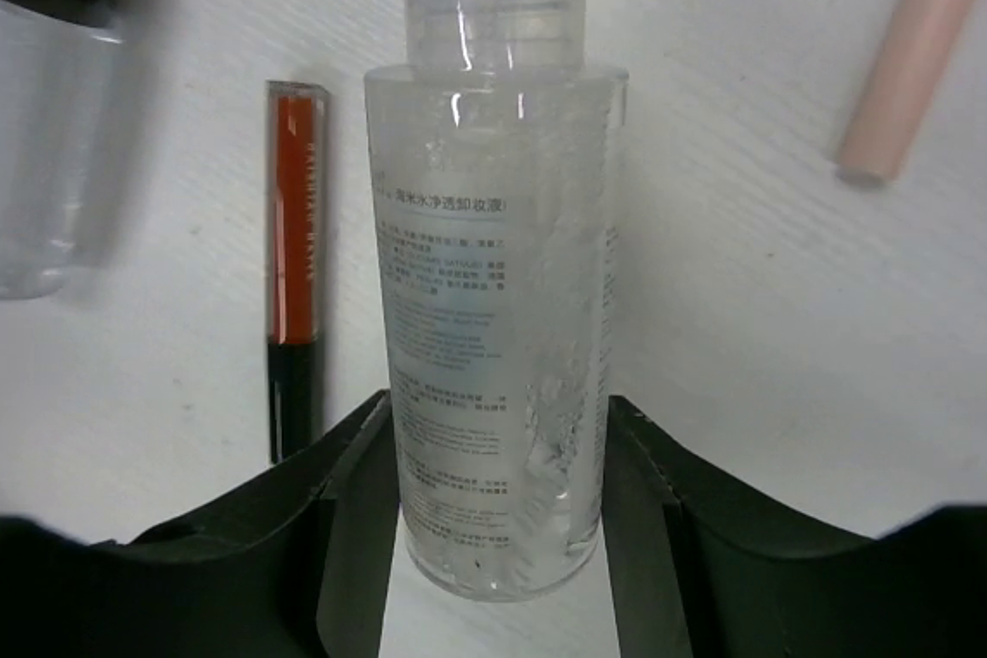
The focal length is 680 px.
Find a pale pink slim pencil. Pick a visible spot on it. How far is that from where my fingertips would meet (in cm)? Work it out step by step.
Where the fingertips would meet: at (498, 408), depth ~ 14.9 cm
Pale pink slim pencil: at (920, 42), depth ~ 14.2 cm
Forward = object depth - fingertip depth = 14.2 - 14.9 = -0.7 cm
Right of the fingertips ~ 8.9 cm
Down from the fingertips ~ -7.8 cm
Total distance = sqrt(forward**2 + right**2 + down**2) = sqrt((-0.7)**2 + 8.9**2 + (-7.8)**2) = 11.9 cm
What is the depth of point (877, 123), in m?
0.148
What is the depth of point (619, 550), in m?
0.119
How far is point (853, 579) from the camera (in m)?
0.043
